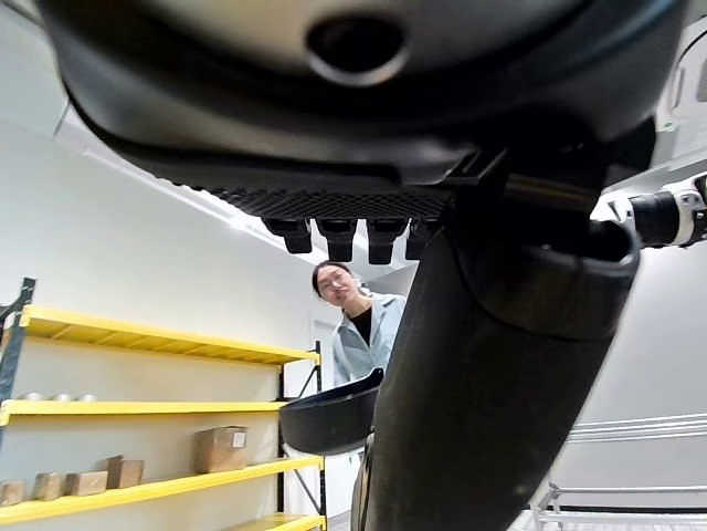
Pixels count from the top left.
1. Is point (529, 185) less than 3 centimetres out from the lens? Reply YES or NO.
NO.
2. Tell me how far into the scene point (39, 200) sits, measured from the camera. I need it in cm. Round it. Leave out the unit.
145
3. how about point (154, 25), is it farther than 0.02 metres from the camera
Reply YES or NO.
YES.
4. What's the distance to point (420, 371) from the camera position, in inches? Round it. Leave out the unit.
3
